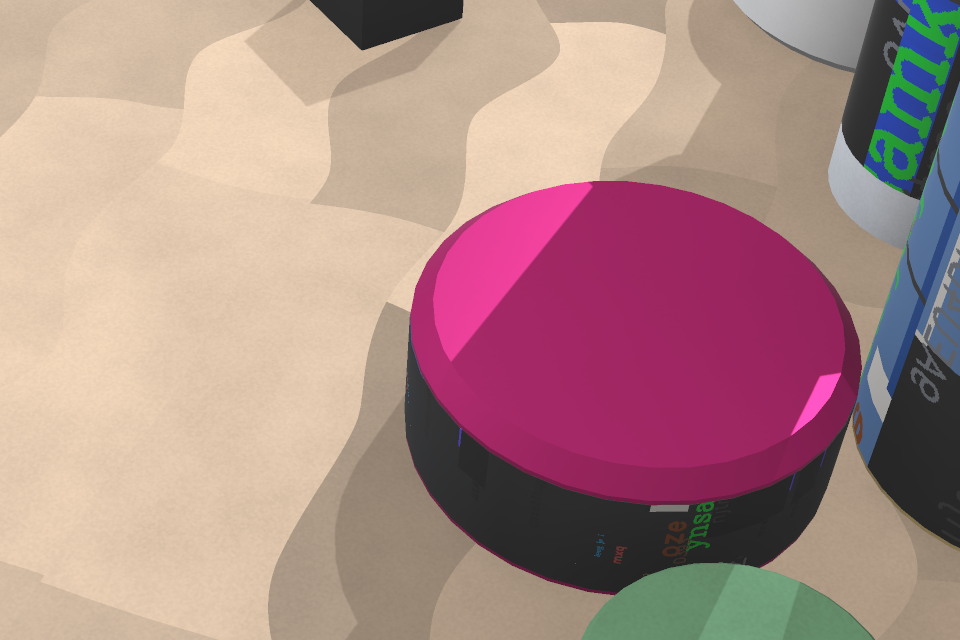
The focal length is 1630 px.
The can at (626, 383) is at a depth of 29.1 centimetres.
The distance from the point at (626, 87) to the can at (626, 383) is 14.4 centimetres.
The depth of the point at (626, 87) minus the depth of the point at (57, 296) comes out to 7.0 centimetres.
